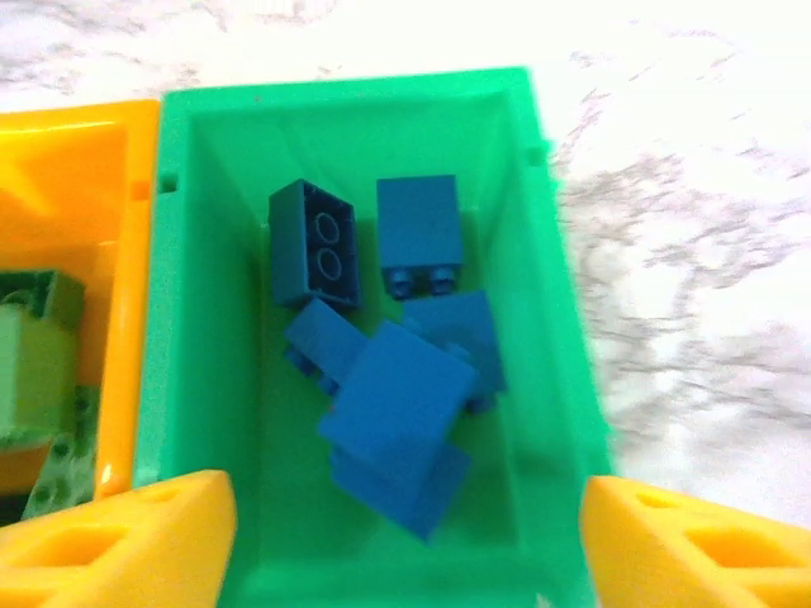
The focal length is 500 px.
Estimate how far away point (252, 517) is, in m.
0.183
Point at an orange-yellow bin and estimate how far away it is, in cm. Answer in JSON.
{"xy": [77, 165], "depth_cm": 17.6}
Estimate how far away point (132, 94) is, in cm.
25.9
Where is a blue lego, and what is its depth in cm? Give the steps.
Location: (418, 208)
Edges: (379, 240), (460, 233)
Apparent size = sqrt((460 - 379)^2 + (240 - 233)^2) = 81 px
Physical size ≈ 3.1 cm
Distance = focal length * physical size / apparent size = 500 * 3.1 / 81 = 19.1 cm
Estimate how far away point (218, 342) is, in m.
0.164
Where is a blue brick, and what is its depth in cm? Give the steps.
Location: (407, 389)
Edges: (364, 463), (431, 345)
Apparent size = sqrt((431 - 364)^2 + (463 - 345)^2) = 136 px
Physical size ≈ 4.2 cm
Distance = focal length * physical size / apparent size = 500 * 4.2 / 136 = 15.4 cm
